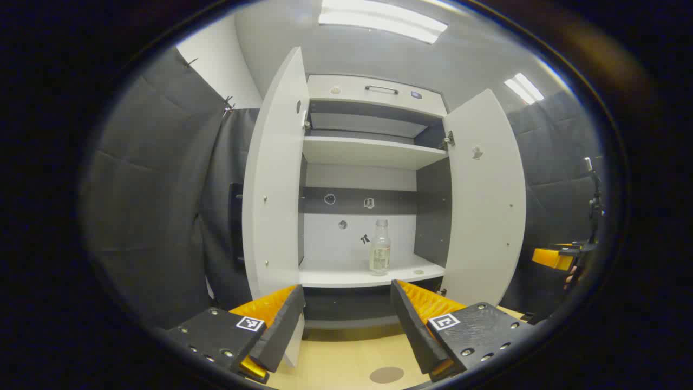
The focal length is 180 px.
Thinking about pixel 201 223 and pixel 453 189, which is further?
pixel 201 223

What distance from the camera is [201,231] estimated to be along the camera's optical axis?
2.360 ft

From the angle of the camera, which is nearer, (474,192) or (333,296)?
(474,192)

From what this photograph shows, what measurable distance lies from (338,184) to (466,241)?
1.816 ft

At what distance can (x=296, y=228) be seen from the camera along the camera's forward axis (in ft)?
1.36

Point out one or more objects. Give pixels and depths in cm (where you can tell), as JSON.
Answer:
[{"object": "wooden table", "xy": [347, 363]}, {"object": "open cabinet", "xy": [374, 151], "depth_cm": 56.2}, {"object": "round coaster", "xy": [386, 374]}, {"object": "clear bottle", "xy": [379, 248]}]

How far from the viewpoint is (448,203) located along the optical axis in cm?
52.4

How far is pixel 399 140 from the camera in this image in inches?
30.24

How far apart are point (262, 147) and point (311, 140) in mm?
306

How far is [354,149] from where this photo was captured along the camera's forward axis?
0.54m

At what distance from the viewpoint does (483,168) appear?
349 mm

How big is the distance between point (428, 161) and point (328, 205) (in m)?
0.46

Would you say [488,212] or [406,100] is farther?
[406,100]

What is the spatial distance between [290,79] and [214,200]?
0.91 m

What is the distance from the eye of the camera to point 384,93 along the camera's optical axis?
0.49 m

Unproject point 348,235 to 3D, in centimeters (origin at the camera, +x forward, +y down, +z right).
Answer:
(72.5, 18.3, 1.0)

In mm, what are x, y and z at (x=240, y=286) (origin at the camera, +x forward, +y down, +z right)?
(732, 571, -607)

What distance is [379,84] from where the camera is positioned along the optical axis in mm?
488
